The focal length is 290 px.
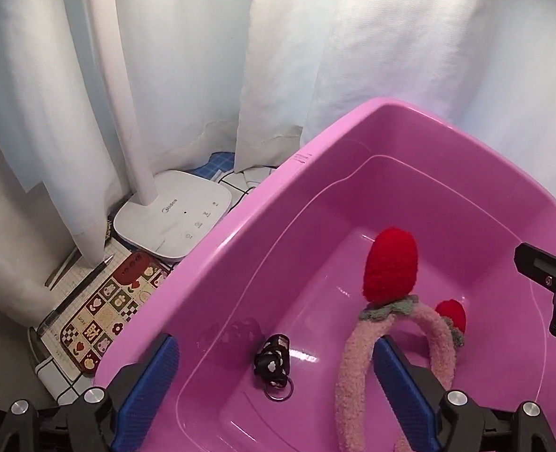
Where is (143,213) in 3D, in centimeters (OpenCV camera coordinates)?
(-18.4, -2.0, 36.8)

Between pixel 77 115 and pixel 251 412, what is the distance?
342 millimetres

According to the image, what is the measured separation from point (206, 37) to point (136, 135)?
0.155 meters

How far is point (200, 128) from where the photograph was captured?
0.403 metres

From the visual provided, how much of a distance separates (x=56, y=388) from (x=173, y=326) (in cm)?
26.7

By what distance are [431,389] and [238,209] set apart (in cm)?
12.0

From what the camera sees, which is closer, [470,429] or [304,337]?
[470,429]

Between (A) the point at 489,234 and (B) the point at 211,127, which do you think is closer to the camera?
(A) the point at 489,234

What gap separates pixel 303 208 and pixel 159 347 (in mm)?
137

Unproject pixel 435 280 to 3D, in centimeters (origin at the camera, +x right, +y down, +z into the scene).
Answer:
(21.0, 6.8, 34.0)

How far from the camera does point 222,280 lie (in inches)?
5.63

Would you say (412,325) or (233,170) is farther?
(233,170)

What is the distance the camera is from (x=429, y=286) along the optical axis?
335 millimetres

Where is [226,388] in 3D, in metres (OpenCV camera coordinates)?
(-0.045, 0.138, 0.218)

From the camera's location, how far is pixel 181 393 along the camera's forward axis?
14.4 centimetres

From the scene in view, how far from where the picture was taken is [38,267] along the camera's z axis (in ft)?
0.942

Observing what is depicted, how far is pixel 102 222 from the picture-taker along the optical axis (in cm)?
31.6

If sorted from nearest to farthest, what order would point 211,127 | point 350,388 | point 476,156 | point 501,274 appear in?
1. point 350,388
2. point 476,156
3. point 501,274
4. point 211,127

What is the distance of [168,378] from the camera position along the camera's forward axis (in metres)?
0.093

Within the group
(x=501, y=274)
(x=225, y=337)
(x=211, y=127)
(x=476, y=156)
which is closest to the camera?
(x=225, y=337)

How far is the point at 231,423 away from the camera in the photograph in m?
0.224

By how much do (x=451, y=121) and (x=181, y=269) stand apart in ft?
0.971

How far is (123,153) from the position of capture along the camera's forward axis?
306 mm
